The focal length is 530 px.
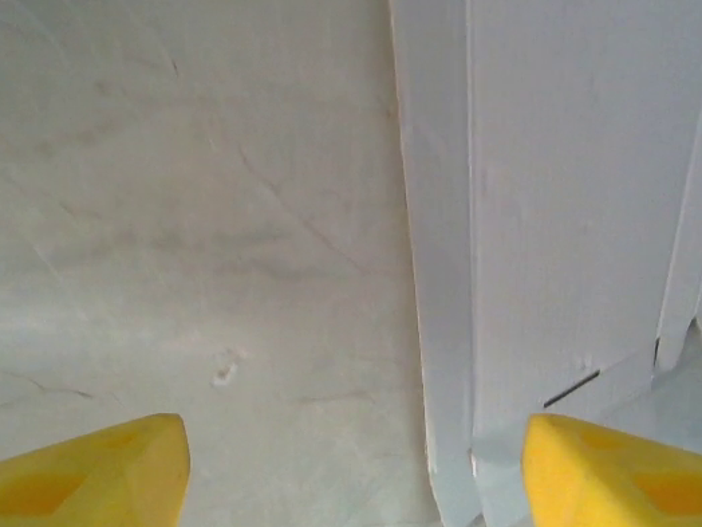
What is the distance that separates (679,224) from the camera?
249 millimetres

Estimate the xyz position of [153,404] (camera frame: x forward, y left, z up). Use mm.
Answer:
(154, 57, -41)

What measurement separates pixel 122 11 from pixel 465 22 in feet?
0.30

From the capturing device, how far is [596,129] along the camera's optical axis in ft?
0.63

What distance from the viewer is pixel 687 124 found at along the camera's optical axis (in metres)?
0.22

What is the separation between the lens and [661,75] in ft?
0.65

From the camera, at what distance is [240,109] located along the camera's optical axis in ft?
0.42

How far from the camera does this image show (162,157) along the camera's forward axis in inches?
4.94

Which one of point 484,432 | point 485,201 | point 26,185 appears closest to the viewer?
point 26,185

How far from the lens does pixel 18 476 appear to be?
0.07 m

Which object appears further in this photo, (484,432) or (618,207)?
(484,432)

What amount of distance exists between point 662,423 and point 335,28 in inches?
13.06

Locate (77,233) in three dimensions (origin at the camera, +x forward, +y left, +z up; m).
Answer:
(0.124, 0.065, 0.007)

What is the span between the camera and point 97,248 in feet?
0.42

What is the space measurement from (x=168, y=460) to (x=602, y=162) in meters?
0.19

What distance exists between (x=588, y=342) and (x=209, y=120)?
209 mm

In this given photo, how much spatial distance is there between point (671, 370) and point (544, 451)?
0.28 m

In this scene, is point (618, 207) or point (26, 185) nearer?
point (26, 185)

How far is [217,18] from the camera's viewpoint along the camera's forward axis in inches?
4.64

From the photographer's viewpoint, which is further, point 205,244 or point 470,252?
point 470,252

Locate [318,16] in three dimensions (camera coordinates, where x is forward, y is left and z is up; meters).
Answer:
(0.128, 0.008, 0.061)

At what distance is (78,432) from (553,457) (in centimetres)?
12.6

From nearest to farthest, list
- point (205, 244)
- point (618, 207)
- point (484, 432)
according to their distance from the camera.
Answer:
point (205, 244)
point (618, 207)
point (484, 432)
